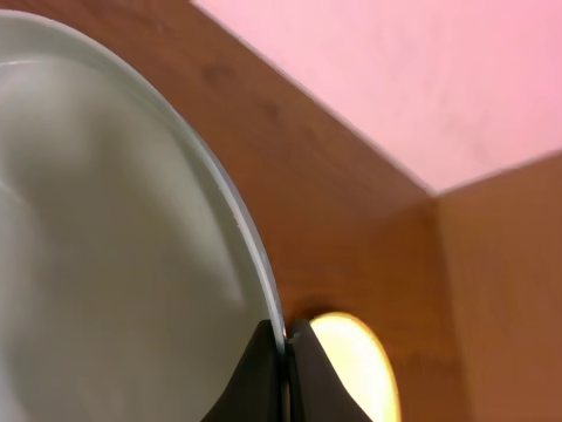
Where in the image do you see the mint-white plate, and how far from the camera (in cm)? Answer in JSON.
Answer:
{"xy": [55, 236], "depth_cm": 12.6}

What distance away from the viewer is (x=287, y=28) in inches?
19.59

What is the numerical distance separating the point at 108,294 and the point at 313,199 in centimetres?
40.4

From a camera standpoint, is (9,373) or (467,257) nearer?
(9,373)

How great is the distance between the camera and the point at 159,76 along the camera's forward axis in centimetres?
38.8

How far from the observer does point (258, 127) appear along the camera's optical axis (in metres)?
0.479

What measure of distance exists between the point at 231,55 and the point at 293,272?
11.33 inches

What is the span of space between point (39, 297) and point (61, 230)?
0.026 meters

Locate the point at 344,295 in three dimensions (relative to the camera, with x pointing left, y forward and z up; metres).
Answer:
(-0.081, 0.488, -0.108)

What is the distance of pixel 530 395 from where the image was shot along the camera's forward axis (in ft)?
1.917

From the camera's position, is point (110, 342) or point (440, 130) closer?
point (110, 342)

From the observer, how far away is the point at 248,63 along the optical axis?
0.512 m

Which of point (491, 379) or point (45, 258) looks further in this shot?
point (491, 379)

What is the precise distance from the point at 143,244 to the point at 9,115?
0.062 meters

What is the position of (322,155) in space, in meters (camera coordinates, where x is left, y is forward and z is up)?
(-0.062, 0.567, 0.083)

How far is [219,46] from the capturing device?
0.478 m

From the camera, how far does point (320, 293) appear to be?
45.5 centimetres

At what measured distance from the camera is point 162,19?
42.0 cm
